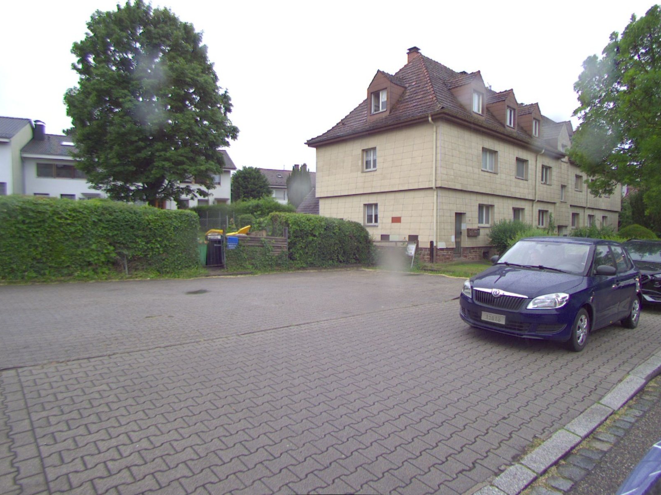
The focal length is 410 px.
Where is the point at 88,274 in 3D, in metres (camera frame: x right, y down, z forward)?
(-6.42, 0.69, 11.00)

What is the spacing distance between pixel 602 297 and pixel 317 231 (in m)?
11.6

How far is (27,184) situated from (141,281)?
113ft

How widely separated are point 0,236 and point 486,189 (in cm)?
1843

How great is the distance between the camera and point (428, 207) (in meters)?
17.8

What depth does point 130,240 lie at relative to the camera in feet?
38.9

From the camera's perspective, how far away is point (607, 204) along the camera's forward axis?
109 feet

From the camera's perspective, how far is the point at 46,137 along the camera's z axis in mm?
41217

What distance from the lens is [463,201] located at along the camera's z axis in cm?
1856

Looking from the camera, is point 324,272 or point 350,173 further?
point 350,173

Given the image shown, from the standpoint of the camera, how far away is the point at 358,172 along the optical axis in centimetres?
2068

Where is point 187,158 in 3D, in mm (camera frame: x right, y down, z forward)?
(-10587, -6363, 30493)

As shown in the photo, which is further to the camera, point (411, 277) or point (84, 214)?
point (411, 277)

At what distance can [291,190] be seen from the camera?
37.4 meters

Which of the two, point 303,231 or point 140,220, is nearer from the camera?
point 140,220

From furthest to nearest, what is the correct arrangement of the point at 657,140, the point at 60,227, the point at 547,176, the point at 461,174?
the point at 547,176
the point at 461,174
the point at 657,140
the point at 60,227

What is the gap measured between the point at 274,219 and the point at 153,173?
13436mm

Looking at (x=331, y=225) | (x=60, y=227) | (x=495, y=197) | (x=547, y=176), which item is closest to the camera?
(x=60, y=227)

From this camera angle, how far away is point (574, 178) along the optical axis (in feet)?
90.6

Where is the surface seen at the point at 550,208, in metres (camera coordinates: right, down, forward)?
(13.87, -2.33, 25.52)

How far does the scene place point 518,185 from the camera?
2191 cm

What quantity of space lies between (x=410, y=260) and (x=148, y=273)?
9846 mm

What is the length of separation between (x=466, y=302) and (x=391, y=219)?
45.1 ft
